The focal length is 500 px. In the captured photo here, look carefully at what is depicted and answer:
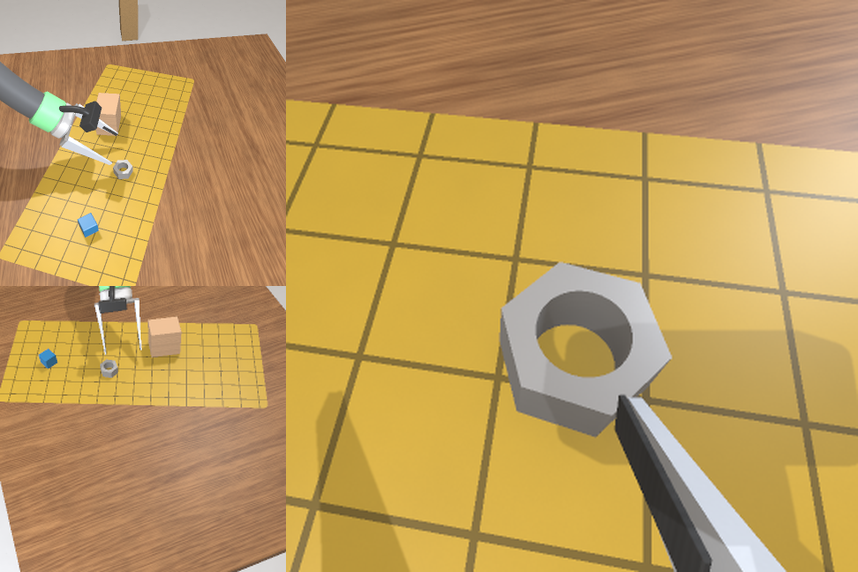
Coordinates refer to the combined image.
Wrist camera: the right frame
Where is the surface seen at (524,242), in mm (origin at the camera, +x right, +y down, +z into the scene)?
(-17, -15, 168)

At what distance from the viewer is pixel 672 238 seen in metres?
0.178

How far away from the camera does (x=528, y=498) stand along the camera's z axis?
126mm

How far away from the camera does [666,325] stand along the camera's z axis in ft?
0.524

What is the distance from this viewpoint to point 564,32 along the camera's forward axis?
23.2 cm

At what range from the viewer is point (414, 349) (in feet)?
0.466

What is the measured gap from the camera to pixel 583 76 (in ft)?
0.713

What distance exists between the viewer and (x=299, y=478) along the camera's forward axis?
0.118 meters

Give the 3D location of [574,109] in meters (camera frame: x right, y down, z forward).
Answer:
(-0.001, -0.071, 0.206)

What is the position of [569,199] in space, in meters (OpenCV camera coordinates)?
(-0.003, -0.031, 0.181)

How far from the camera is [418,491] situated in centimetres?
12.2

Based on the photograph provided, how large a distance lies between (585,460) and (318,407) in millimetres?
75

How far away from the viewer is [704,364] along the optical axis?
15.5 cm
